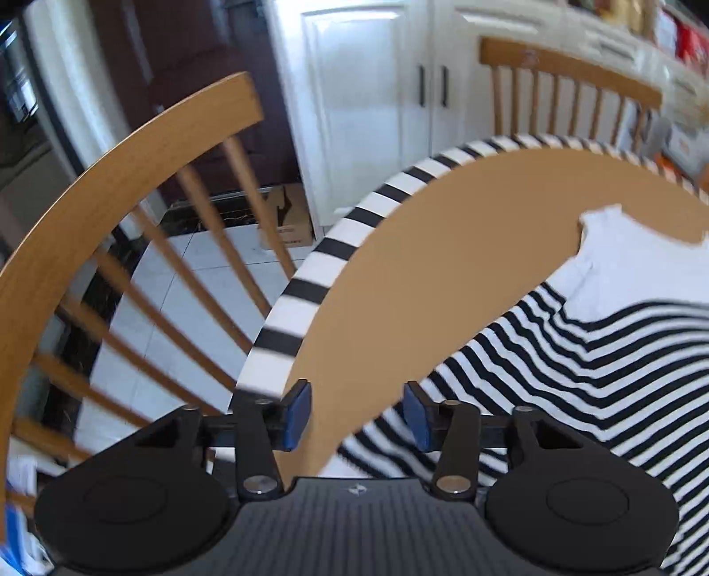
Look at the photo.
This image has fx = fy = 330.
Would you say point (412,310) is behind point (504,61), depth-wise, from the camera's view? Reply YES or NO.
NO

How much is the distance from point (301,471) to point (212,117)?
Roughly 31.1 centimetres.

what is distance of point (301,471) to the camera
Estimated at 17.4 centimetres.

For this photo, is point (203,169) or point (212,117) closer to the camera?
Closer: point (212,117)

